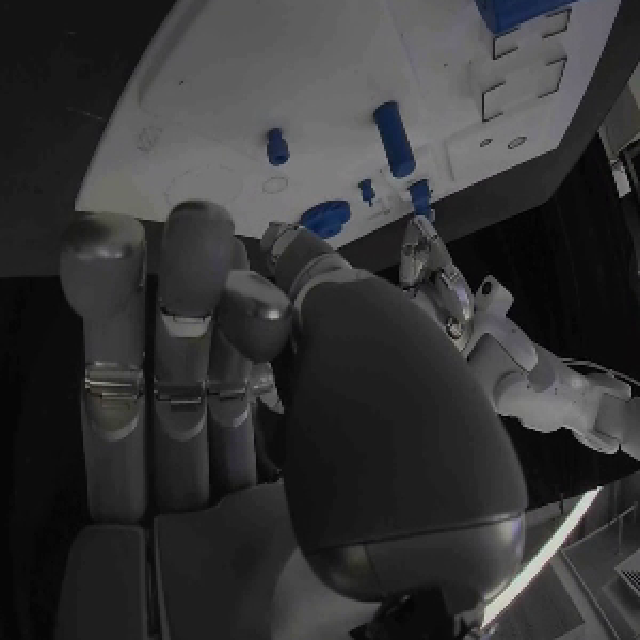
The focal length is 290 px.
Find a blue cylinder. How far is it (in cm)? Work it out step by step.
Position in the image: (391, 126)
Opposite edges: (384, 105), (405, 175)
Apparent size = √((405 − 384)² + (175 − 105)²) = 73 px
Real size ≈ 3.8 cm
Depth = focal length × real size / apparent size = 290 × 3.8 / 73 = 15.1 cm
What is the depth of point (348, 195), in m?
0.300
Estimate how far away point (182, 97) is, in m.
0.112
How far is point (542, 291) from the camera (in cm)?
123.3
